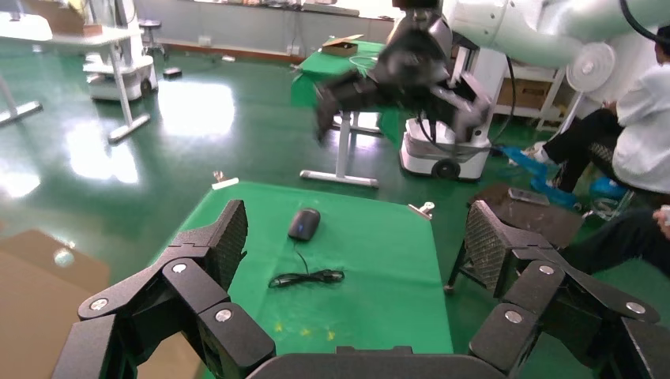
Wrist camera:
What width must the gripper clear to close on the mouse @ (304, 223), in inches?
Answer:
~2.0 inches
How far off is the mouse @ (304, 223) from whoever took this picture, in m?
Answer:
~0.683 meters
